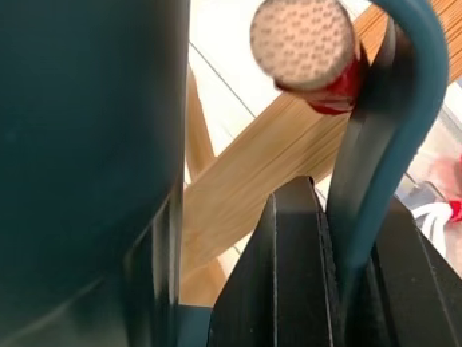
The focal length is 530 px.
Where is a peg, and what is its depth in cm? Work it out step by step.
Location: (303, 40)
Opposite edges: (286, 91), (338, 0)
Size in pixels = √((338 - 286)² + (91 - 0)²) = 105 px
Actual size ≈ 1.2 cm
Distance = focal length × actual size / size in pixels = 530 × 1.2 / 105 = 6.1 cm
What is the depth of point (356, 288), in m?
0.073
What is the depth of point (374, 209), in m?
0.066
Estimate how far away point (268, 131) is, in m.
0.115
